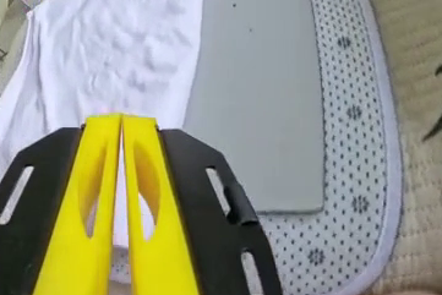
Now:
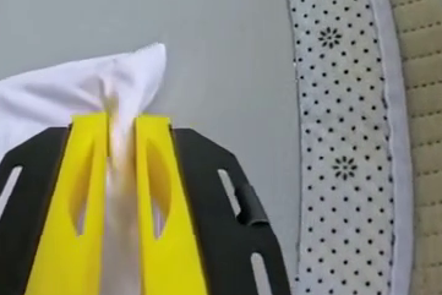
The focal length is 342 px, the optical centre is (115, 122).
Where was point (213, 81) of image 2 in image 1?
out of view
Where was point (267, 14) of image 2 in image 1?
out of view
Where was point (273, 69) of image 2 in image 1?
out of view
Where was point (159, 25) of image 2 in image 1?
out of view
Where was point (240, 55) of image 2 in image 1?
out of view
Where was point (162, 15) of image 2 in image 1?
out of view
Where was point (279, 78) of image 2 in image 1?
out of view
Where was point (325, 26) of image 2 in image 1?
out of view
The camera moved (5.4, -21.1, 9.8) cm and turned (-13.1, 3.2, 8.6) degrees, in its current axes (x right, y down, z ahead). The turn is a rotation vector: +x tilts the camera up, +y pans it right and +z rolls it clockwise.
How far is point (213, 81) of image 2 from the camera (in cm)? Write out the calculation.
Match in image 1: out of view, so can't triangulate
Estimated depth ~ 16.7 cm
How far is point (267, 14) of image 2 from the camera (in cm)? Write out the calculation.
Match in image 1: out of view, so can't triangulate
Estimated depth ~ 15.5 cm
